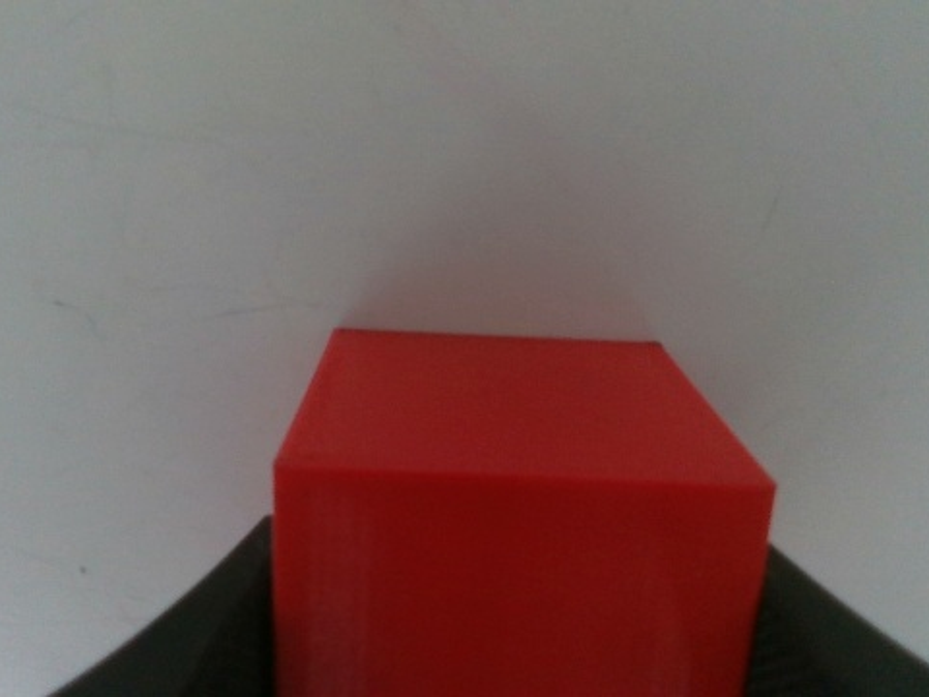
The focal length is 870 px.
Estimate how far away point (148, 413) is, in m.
0.134
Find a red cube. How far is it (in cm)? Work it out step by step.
Pixel: (515, 514)
Endpoints: (273, 513), (771, 513)
Size in the image = 771 - 273 = 498 px
Physical size ~ 4.8 cm
Distance = focal length * physical size / size in the image = 870 * 4.8 / 498 = 8.4 cm
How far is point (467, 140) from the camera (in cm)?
12.4
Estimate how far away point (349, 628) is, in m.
0.088
